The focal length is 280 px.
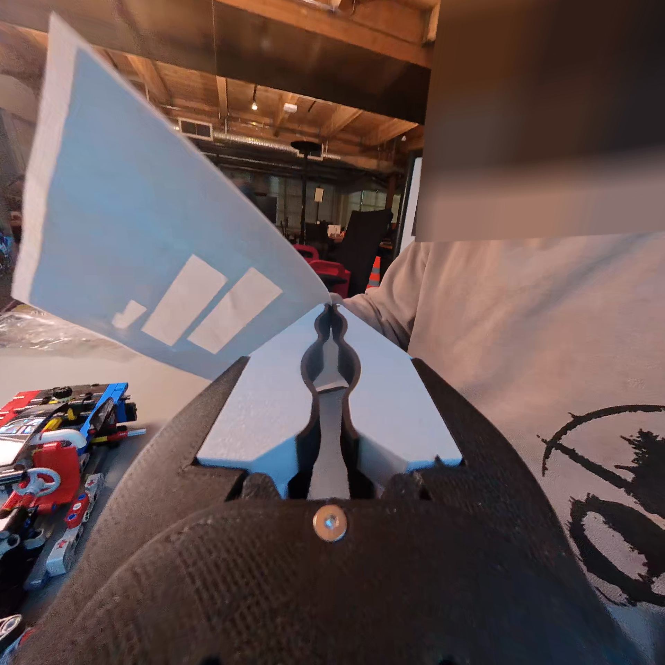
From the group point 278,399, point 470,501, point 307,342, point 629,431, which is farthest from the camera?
point 629,431

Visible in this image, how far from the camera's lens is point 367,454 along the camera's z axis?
6.9 centimetres

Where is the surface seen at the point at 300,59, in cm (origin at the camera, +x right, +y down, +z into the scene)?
(-38.2, -329.8, 336.5)

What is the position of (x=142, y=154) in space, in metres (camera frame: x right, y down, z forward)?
(-0.069, -0.064, 0.101)

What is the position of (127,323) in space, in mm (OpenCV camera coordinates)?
(-105, -5, 143)

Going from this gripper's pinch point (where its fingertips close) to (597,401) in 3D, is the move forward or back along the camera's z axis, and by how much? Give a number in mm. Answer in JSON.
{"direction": "forward", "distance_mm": 38}

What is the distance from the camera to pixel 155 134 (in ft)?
0.32

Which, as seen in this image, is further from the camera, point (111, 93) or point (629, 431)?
point (629, 431)

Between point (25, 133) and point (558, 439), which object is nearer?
point (558, 439)

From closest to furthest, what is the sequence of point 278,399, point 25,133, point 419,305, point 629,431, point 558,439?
point 278,399 < point 629,431 < point 558,439 < point 419,305 < point 25,133

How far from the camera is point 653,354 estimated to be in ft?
0.57

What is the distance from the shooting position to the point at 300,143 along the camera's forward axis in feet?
11.28

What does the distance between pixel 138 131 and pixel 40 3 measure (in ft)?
16.36

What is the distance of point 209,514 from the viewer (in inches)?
2.02

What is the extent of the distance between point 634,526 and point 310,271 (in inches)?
9.54

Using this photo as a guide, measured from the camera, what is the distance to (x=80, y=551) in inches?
7.69

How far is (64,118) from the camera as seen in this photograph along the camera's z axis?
0.09m

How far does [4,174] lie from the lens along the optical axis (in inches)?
144.82

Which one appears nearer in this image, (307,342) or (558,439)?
(307,342)

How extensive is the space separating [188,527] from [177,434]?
26mm

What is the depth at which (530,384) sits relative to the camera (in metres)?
0.23

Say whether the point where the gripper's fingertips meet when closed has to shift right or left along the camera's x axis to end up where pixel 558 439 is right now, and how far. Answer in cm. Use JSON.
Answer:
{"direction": "right", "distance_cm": 16.5}

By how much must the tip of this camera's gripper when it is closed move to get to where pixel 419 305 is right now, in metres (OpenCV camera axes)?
(0.116, -0.022, 0.220)

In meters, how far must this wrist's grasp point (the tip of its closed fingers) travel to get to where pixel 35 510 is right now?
0.25

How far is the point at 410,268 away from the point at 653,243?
26.0cm

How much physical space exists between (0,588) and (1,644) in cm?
3.7

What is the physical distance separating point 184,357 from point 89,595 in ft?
0.42
